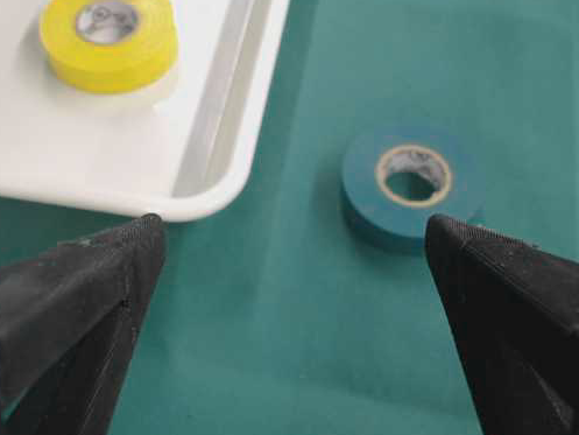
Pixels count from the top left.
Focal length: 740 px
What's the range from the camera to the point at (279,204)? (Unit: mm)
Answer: Approximately 381 mm
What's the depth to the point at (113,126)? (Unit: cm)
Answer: Approximately 40.4 cm
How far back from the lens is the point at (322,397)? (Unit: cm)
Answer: Approximately 32.8 cm
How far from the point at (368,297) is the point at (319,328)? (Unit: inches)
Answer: Approximately 1.1 in
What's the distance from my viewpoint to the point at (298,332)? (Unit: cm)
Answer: Approximately 34.4 cm
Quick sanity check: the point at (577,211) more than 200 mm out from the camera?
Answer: Yes
